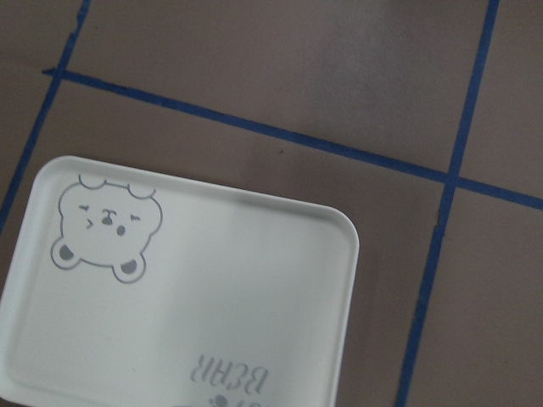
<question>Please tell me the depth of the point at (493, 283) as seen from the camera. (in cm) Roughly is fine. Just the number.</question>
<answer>35</answer>
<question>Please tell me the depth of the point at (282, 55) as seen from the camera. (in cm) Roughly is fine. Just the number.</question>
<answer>39</answer>
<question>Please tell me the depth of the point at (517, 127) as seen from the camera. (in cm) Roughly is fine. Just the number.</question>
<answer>37</answer>
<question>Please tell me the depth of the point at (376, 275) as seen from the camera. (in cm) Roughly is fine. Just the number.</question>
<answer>35</answer>
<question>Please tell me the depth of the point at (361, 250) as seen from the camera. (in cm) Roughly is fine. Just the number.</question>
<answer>36</answer>
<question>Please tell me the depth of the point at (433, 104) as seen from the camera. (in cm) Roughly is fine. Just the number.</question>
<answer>37</answer>
